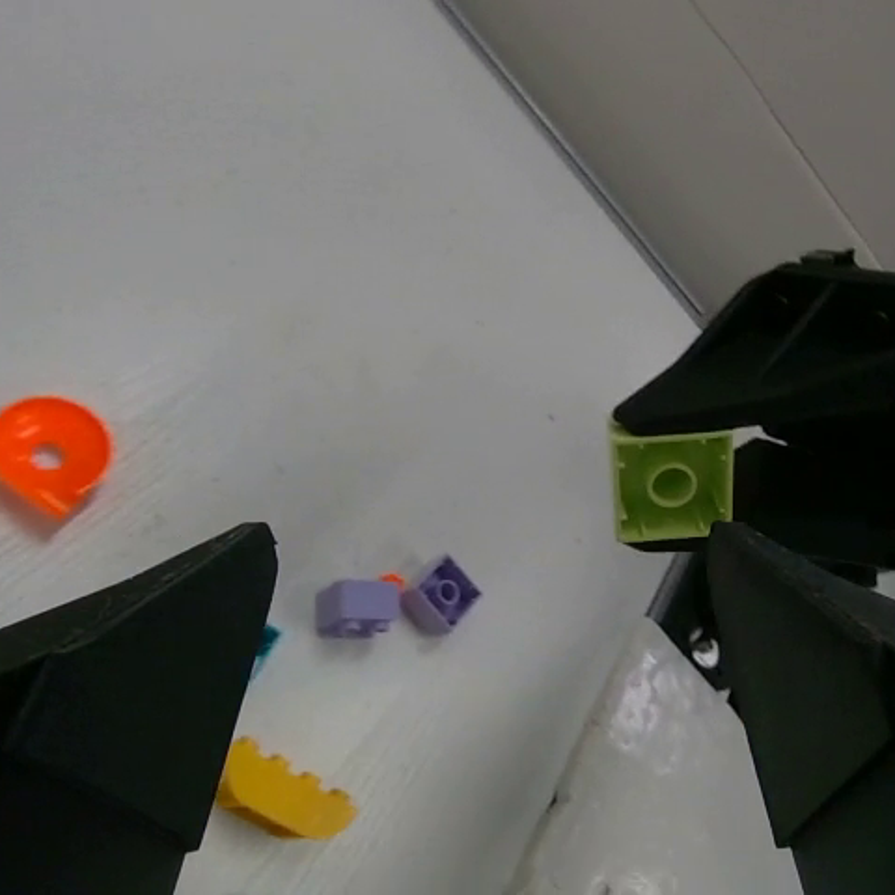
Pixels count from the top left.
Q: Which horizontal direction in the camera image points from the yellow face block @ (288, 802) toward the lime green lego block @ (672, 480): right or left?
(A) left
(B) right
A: B
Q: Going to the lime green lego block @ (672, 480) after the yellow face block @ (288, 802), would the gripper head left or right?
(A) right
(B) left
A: A
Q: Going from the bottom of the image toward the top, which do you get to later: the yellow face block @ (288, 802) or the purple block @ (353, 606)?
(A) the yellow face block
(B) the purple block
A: B
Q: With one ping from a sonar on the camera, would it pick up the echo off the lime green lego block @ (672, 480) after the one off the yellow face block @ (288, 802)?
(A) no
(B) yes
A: A
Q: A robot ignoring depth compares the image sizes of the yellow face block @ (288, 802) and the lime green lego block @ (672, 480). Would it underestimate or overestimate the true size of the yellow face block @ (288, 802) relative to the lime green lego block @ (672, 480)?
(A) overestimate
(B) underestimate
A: B
